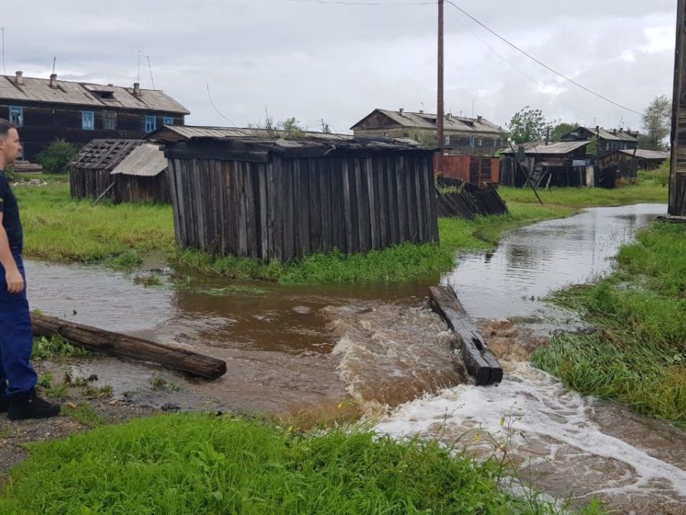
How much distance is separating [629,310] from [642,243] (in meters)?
7.16

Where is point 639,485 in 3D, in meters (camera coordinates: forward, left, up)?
(4.81, -2.06, -1.59)

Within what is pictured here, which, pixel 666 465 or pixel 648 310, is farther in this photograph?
pixel 648 310

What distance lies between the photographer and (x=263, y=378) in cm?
665

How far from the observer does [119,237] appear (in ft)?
51.3

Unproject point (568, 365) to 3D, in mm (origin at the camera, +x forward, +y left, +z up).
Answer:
(7068, -2313, -1107)

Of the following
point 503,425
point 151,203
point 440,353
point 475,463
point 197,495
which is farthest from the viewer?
point 151,203

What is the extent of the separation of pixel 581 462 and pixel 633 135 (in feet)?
263

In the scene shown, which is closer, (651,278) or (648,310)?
(648,310)

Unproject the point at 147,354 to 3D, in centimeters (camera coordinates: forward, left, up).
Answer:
(669, 188, -93)

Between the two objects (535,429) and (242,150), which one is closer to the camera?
(535,429)

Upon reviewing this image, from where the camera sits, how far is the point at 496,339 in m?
8.18

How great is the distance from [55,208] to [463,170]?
15.7m

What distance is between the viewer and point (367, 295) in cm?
1075

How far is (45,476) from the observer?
150 inches

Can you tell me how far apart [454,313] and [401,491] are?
5.03 meters

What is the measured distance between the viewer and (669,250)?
13.3m

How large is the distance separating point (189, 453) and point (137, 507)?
700 mm

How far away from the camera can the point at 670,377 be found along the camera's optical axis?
258 inches

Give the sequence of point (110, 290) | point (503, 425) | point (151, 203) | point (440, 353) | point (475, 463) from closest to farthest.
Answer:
point (475, 463) → point (503, 425) → point (440, 353) → point (110, 290) → point (151, 203)

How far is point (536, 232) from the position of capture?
20113 mm

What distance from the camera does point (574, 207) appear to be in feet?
99.1

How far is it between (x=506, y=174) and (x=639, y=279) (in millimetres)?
27282
